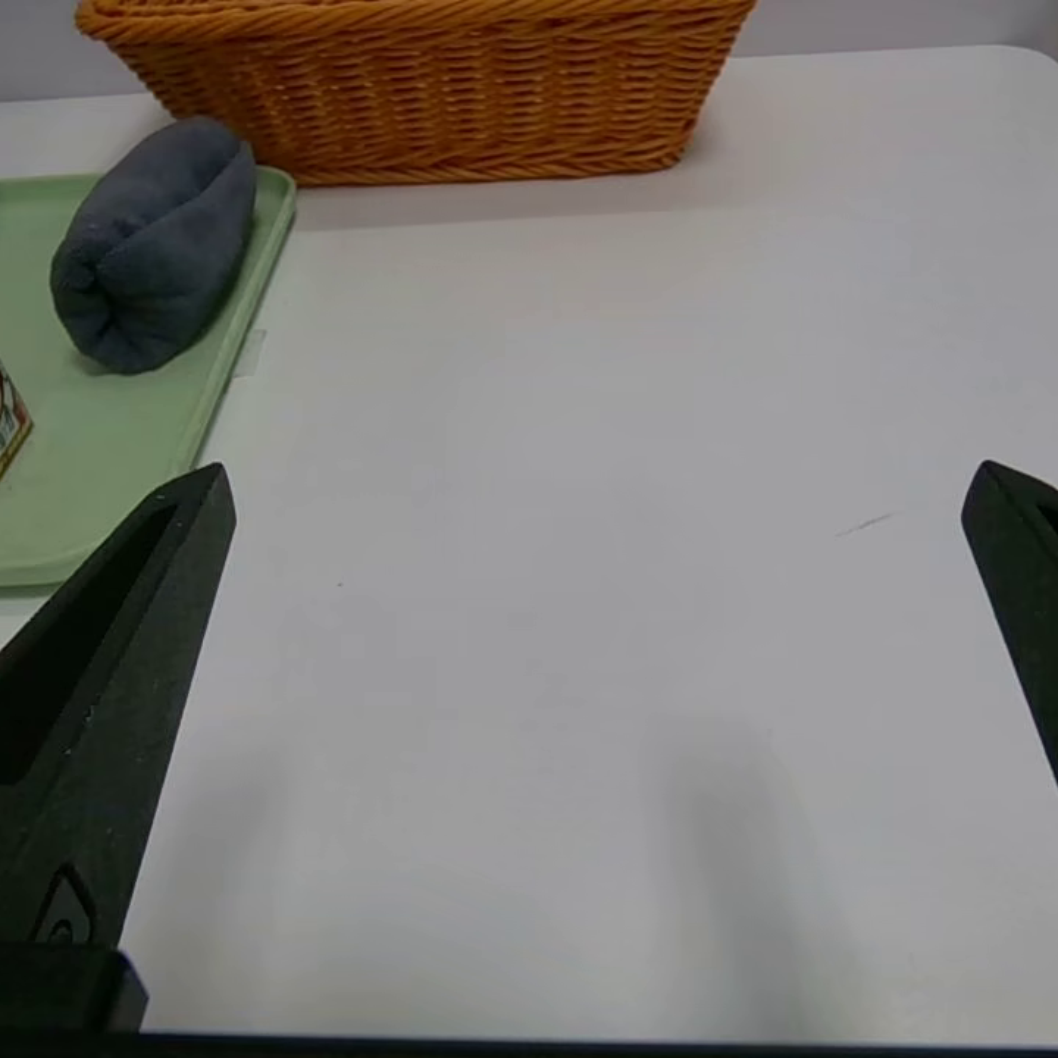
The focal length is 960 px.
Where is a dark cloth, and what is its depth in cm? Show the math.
Location: (149, 254)
Edges: (83, 203), (231, 281)
Apparent size = sqrt((231 - 83)^2 + (281 - 203)^2) = 167 px
Actual size ≈ 5.4 cm
Distance from the camera = focal length * actual size / apparent size = 960 * 5.4 / 167 = 31.0 cm
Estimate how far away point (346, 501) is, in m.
0.27
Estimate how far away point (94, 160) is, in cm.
49.6
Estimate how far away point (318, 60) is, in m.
0.39
